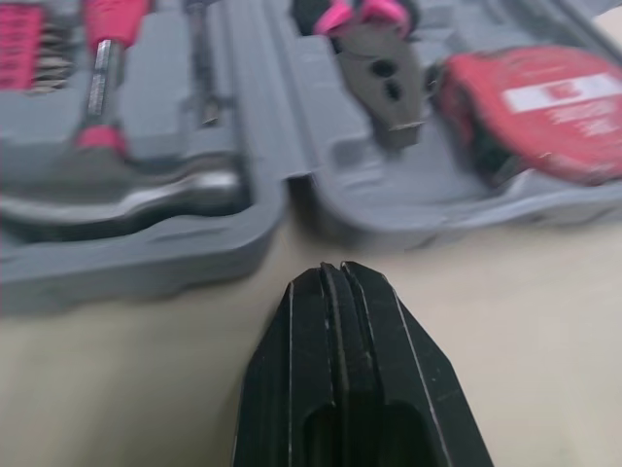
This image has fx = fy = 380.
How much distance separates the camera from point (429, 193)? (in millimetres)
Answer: Depth: 111 mm.
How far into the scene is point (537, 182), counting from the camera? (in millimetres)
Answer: 105 mm or so.
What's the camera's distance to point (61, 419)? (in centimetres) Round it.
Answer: 8 cm or so.
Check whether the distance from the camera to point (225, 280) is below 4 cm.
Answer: no
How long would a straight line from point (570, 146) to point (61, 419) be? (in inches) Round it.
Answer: ~6 in
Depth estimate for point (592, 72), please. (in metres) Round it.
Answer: Around 0.12 m.
